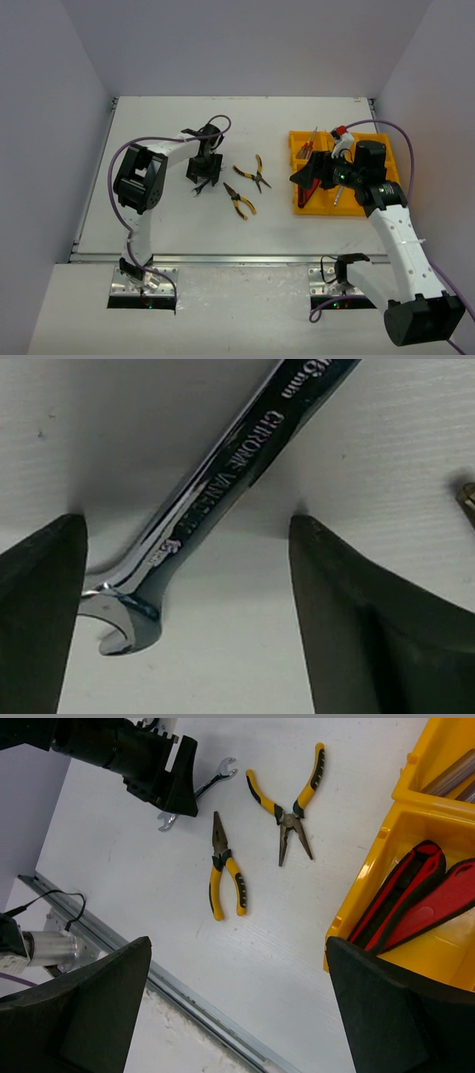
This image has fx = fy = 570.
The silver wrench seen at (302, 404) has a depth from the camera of 118mm.
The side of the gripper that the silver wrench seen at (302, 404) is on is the right.
